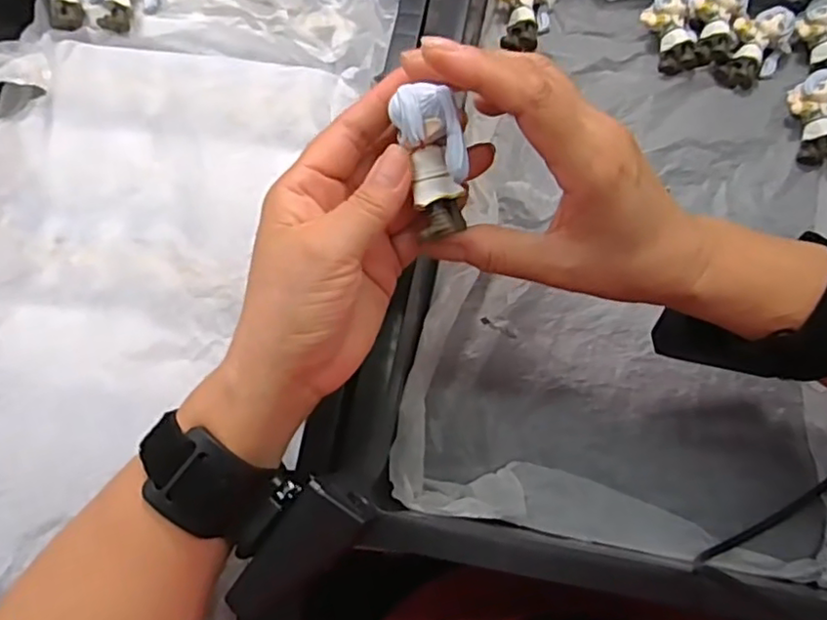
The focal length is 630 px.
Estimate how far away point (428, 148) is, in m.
0.246
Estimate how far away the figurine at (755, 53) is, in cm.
45.5
